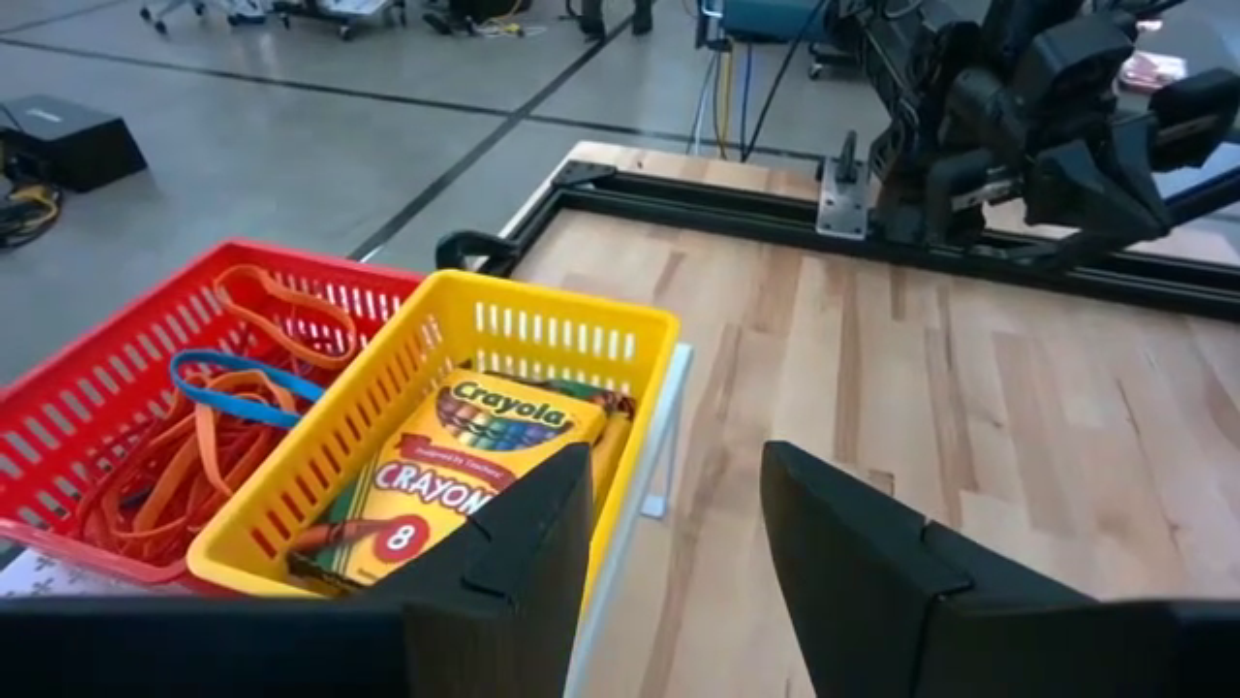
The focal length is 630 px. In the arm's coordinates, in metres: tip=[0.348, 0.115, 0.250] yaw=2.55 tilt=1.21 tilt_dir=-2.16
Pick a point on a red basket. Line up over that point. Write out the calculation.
Red basket: at (97, 396)
Where the gripper would land: below the picture
Offset right in the picture ≈ -0.220 m
Offset up in the picture ≈ 0.103 m
Picture right, in the arm's axes = (cos(yaw), sin(yaw)) = (cos(2.55), sin(2.55)) = (-0.830, 0.558)
Picture up, in the arm's axes = (-sin(yaw), cos(yaw)) = (-0.558, -0.830)
Move = offset right × picture right + offset up × picture up = -0.220 × (-0.830, 0.558) + 0.103 × (-0.558, -0.830) = (0.125, -0.208) m
New position = tip + move = (0.348, 0.115) + (0.125, -0.208) = (0.473, -0.093) m
Distance to move = √(0.125² + (-0.208)²) = 0.243 m
Lined up before moving (within 0.02 m)? 0.243 ≥ 0.02, so no
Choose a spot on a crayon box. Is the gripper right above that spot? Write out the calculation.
Crayon box: at (456, 475)
Where the gripper would land: below the picture
Offset right in the picture ≈ -0.071 m
Offset up in the picture ≈ 0.069 m
Picture right, in the arm's axes = (cos(yaw), sin(yaw)) = (cos(2.55), sin(2.55)) = (-0.830, 0.558)
Picture up, in the arm's axes = (-sin(yaw), cos(yaw)) = (-0.558, -0.830)
Move = offset right × picture right + offset up × picture up = -0.071 × (-0.830, 0.558) + 0.069 × (-0.558, -0.830) = (0.020, -0.097) m
New position = tip + move = (0.348, 0.115) + (0.020, -0.097) = (0.368, 0.018) m
Distance to move = √(0.020² + (-0.097)²) = 0.099 m
Lined up (within 0.02 m)? 0.099 ≥ 0.02, so no
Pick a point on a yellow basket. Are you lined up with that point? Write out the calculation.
Yellow basket: at (564, 320)
Where the gripper would land: below the picture
Offset right in the picture ≈ -0.036 m
Offset up in the picture ≈ 0.142 m
Picture right, in the arm's axes = (cos(yaw), sin(yaw)) = (cos(2.55), sin(2.55)) = (-0.830, 0.558)
Picture up, in the arm's axes = (-sin(yaw), cos(yaw)) = (-0.558, -0.830)
Move = offset right × picture right + offset up × picture up = -0.036 × (-0.830, 0.558) + 0.142 × (-0.558, -0.830) = (-0.049, -0.138) m
New position = tip + move = (0.348, 0.115) + (-0.049, -0.138) = (0.299, -0.023) m
Distance to move = √((-0.049)² + (-0.138)²) = 0.146 m
Lined up (within 0.02 m)? 0.146 ≥ 0.02, so no
